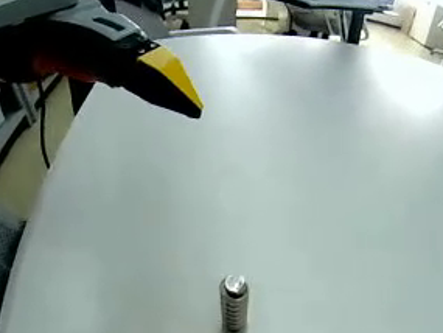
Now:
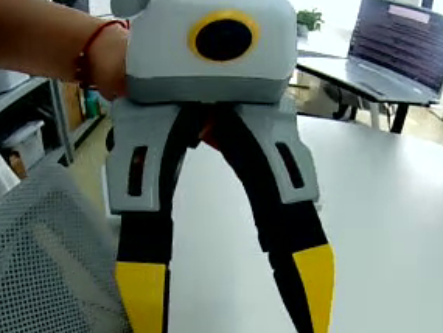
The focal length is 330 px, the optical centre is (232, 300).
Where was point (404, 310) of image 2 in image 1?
[317, 227]
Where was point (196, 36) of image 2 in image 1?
moved
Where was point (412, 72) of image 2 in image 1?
out of view
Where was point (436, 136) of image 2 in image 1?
[418, 61]
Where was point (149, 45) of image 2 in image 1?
moved
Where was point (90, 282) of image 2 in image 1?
out of view
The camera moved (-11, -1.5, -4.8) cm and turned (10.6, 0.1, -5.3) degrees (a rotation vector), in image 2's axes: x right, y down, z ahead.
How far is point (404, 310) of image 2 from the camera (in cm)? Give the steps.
Same point in image 1: (317, 227)
Lens distortion: too large to triangulate
Depth by eye: about 31.8 cm
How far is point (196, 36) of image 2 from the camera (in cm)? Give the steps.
Same point in image 1: it moved, so can't triangulate
Depth by eye: about 9.7 cm
